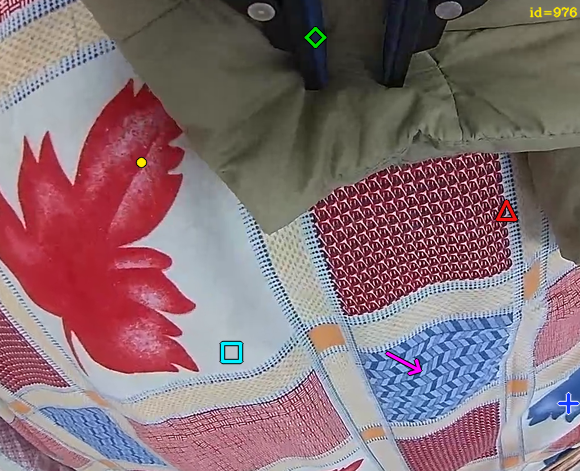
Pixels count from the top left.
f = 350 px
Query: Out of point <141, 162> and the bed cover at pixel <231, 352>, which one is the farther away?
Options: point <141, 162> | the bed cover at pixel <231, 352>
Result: the bed cover at pixel <231, 352>
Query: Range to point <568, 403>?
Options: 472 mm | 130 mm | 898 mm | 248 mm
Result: 248 mm
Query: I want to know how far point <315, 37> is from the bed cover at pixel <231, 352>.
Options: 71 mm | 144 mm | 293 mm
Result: 144 mm
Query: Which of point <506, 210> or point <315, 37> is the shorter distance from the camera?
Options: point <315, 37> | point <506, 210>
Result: point <315, 37>
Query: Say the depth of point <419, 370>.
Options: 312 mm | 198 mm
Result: 198 mm
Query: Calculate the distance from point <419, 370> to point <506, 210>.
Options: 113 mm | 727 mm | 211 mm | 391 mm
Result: 113 mm
